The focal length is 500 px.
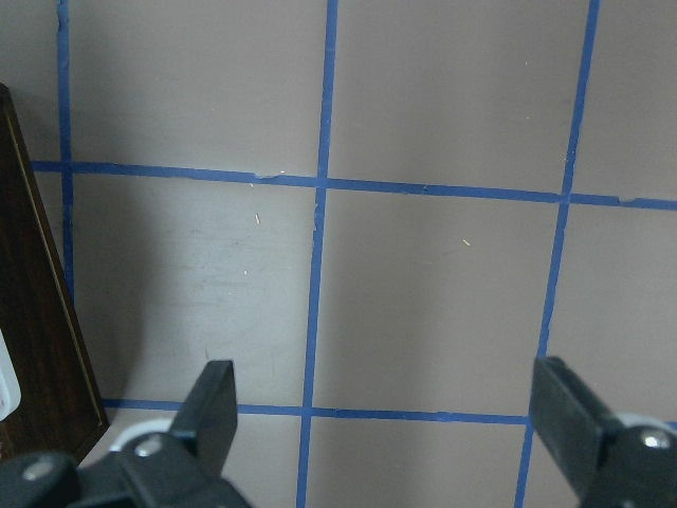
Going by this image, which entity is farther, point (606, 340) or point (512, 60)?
point (606, 340)

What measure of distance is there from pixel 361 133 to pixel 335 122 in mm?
26

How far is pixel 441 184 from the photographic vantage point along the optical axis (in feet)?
1.551

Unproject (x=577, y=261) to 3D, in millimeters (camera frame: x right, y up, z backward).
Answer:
(228, -10, -492)

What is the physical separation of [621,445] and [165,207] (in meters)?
0.441

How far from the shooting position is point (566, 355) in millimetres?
510

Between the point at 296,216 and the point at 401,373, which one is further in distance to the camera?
the point at 401,373

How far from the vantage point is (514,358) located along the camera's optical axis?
0.509 metres

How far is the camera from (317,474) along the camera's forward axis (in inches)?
20.70

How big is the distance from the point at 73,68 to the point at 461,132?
35.6 centimetres

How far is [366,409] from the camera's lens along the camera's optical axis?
0.514 metres

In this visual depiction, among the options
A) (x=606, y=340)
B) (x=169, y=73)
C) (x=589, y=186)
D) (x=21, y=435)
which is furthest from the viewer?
(x=606, y=340)

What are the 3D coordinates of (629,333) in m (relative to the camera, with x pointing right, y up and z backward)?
(0.291, -0.084, -0.508)

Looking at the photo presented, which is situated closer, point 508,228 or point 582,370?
point 508,228

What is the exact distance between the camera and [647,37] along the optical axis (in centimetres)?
45.3

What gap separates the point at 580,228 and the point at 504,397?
18.9cm

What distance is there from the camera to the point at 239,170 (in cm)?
46.4

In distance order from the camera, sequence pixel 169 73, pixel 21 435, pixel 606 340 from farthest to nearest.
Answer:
1. pixel 606 340
2. pixel 169 73
3. pixel 21 435

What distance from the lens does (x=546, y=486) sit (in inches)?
21.22

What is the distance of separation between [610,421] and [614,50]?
456 mm

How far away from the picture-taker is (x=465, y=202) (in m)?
0.477

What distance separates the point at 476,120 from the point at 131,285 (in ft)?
1.197

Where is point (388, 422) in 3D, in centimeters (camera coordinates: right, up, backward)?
(4.3, -17.8, -51.8)
